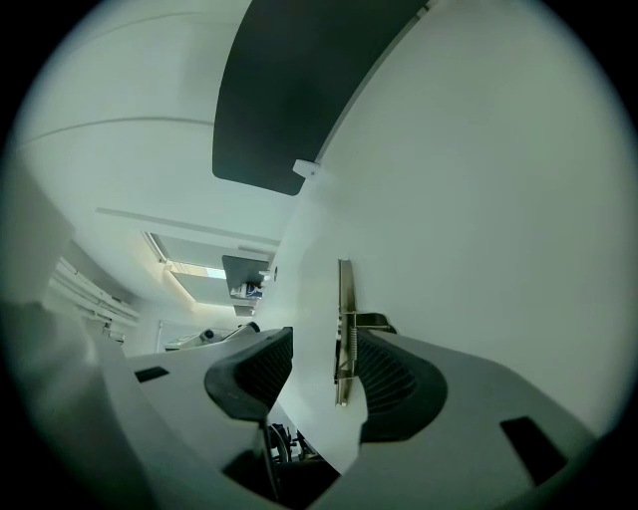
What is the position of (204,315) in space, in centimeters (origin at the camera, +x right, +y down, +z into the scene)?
(-203.6, 107.5, 214.8)

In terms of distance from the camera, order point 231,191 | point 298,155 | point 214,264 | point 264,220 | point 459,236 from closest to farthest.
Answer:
1. point 459,236
2. point 298,155
3. point 231,191
4. point 264,220
5. point 214,264

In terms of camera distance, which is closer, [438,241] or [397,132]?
[438,241]

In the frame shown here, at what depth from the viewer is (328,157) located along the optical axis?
315 mm

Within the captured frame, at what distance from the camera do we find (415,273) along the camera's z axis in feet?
0.384

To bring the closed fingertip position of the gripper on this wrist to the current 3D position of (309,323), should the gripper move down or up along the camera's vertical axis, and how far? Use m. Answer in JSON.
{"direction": "down", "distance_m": 0.087}

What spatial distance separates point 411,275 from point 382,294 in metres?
0.038

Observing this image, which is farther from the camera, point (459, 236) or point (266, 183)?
point (266, 183)

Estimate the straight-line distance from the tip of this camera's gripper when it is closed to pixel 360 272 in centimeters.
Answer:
9.8

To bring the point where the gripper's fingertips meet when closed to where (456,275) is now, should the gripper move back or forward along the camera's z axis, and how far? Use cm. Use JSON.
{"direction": "back", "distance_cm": 2.0}

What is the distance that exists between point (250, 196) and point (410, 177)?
0.567 meters

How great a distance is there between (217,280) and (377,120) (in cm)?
191.1

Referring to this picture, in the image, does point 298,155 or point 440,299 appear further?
point 298,155

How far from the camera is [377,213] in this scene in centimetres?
17.0

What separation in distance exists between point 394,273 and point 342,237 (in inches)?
4.31

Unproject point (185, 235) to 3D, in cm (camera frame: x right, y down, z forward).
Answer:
(-69.9, -9.6, 62.3)

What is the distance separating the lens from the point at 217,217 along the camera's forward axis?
0.595 m

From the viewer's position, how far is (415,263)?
11.9 cm

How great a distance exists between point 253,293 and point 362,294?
95.1 centimetres

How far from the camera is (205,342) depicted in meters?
0.214

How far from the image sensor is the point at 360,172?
8.12 inches

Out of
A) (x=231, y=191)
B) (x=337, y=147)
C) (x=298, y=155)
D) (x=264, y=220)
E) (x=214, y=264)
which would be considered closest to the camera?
(x=337, y=147)

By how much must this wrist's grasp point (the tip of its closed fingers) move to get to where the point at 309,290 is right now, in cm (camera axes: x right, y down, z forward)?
(-1.8, 2.4, 20.6)

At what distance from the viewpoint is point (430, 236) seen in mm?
109

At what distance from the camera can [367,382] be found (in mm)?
91

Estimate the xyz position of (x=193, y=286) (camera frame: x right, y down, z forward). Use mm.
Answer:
(-1657, 422, 1599)

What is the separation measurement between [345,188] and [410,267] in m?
0.172
